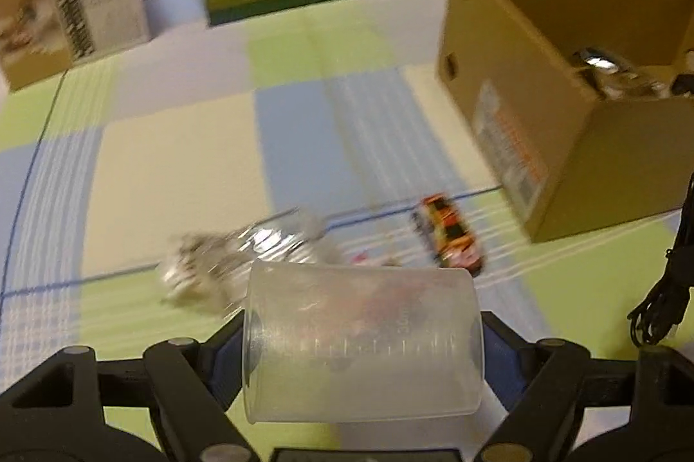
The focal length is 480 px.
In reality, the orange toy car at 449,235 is 29 millimetres wide.
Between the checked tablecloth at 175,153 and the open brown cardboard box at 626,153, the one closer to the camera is the open brown cardboard box.
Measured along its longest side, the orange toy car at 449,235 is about 63 millimetres.
